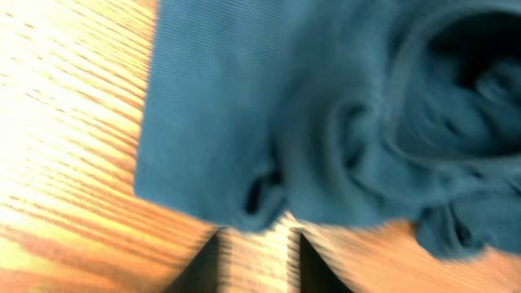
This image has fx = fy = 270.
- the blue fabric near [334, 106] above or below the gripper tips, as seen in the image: above
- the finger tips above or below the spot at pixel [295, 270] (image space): above
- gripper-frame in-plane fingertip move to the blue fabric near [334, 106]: 5 centimeters to the right, 2 centimeters up
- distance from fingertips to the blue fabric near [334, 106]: 10 centimeters
